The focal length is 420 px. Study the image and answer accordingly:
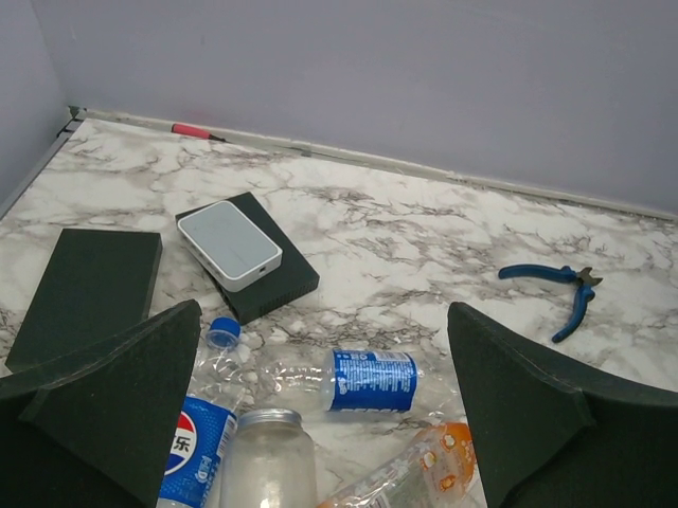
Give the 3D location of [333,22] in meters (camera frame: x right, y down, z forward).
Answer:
(-0.012, -0.312, 0.543)

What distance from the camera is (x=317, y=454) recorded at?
37.0 centimetres

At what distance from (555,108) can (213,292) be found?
557 millimetres

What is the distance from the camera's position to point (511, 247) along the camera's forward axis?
1.975 feet

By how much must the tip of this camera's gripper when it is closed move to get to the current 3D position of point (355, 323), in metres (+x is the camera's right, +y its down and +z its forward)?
(0.021, 0.053, 0.318)

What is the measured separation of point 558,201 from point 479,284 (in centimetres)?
28.7

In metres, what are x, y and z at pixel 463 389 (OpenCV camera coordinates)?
(0.038, 0.041, 0.131)

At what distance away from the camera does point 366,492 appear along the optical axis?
28.5cm

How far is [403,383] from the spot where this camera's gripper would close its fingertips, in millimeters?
248

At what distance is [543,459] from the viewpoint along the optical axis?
0.080 m

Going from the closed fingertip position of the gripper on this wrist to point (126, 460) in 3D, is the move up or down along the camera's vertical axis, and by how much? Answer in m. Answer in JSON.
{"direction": "down", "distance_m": 0.029}

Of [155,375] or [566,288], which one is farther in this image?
[566,288]

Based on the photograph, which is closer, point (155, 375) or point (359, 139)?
point (155, 375)

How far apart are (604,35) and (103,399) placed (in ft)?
2.240

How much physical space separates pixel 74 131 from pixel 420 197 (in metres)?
0.521

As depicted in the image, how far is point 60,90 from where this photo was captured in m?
0.617

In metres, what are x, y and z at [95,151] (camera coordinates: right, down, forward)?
(-0.338, -0.147, 0.564)

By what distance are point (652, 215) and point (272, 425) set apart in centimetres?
76.5

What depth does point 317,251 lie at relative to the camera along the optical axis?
0.525 m

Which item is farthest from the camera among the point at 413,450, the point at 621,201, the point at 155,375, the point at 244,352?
the point at 621,201

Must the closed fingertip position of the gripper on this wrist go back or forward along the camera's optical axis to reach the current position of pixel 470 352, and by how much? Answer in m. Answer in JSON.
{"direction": "back", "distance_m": 0.026}

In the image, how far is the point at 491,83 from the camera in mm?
595

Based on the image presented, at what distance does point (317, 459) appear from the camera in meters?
0.367

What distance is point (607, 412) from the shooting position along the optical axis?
0.061 meters

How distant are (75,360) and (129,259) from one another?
37.7cm

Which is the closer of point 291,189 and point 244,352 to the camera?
point 244,352

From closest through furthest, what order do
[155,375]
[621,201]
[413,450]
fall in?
[155,375] → [413,450] → [621,201]
